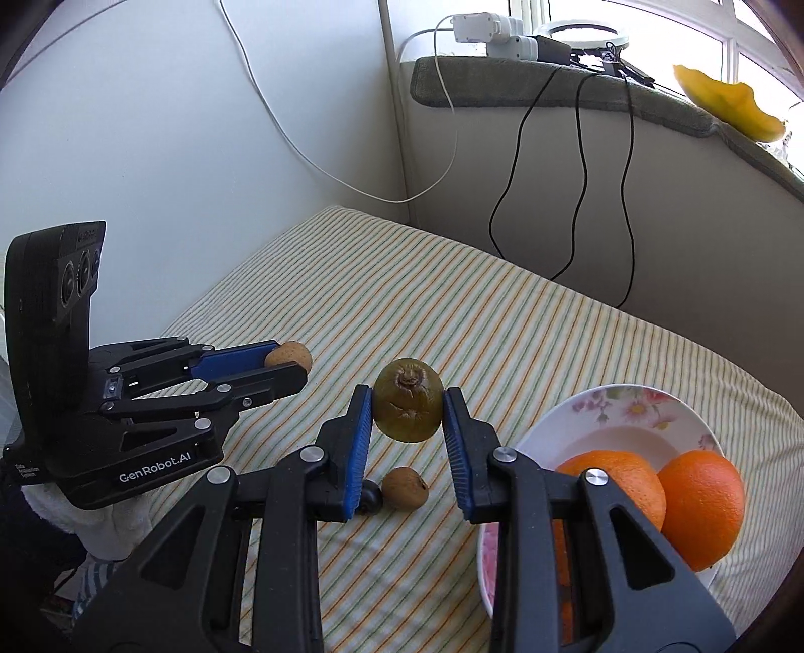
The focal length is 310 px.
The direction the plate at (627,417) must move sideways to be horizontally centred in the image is left.
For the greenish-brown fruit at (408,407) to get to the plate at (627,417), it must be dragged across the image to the right.
